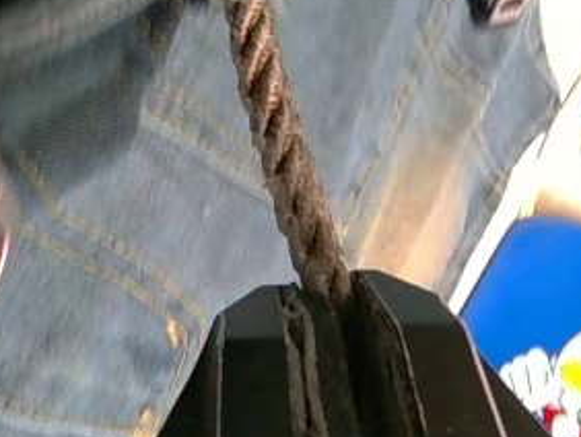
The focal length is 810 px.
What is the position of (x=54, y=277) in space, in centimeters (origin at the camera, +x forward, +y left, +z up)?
(16.7, 4.9, -1.2)

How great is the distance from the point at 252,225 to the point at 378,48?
74 mm

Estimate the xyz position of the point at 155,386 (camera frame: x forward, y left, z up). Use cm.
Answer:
(22.2, 3.7, -4.6)

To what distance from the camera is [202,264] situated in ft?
0.726

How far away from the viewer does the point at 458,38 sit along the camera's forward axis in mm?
320

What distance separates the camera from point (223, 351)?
7.5 cm

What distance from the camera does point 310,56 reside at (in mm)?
230

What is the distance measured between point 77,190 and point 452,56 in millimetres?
202

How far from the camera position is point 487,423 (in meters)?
0.068

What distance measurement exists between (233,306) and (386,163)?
0.764 ft

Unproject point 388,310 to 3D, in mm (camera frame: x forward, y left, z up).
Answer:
(80, -10, -9)

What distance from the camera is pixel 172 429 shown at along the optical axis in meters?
0.069

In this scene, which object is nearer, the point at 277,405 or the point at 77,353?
the point at 277,405

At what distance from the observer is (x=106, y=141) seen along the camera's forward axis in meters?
0.165

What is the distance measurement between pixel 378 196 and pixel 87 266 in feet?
0.539

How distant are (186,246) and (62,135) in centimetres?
6.6

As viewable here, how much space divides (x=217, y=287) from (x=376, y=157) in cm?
9.5

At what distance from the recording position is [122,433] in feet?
0.704

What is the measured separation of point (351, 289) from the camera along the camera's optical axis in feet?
0.294
